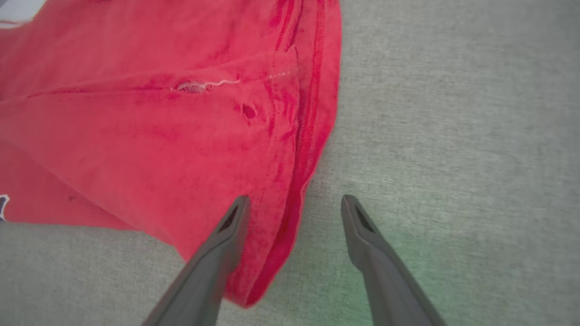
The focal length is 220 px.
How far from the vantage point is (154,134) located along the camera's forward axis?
0.14m

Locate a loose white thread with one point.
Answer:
[209, 83]

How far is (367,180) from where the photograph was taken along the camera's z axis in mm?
126

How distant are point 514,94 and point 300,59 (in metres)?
0.13

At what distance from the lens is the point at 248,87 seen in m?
0.14

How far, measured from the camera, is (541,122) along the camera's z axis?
0.400ft

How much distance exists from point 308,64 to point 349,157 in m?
0.06

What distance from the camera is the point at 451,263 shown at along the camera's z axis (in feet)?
0.36

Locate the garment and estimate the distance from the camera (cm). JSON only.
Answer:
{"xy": [158, 136], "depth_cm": 14.1}

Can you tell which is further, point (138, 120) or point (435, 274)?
point (138, 120)

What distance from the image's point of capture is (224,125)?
135mm

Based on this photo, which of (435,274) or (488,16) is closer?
(435,274)

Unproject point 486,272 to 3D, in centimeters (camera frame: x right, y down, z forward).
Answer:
(9.9, 5.6, 10.8)

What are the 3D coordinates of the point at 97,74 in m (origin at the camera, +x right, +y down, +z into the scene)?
(-0.142, -0.063, 0.162)

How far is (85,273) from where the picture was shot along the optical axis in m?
0.14

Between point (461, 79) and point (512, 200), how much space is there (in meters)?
0.07

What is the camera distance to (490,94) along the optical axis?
12.9cm

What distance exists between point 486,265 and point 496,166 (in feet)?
0.17
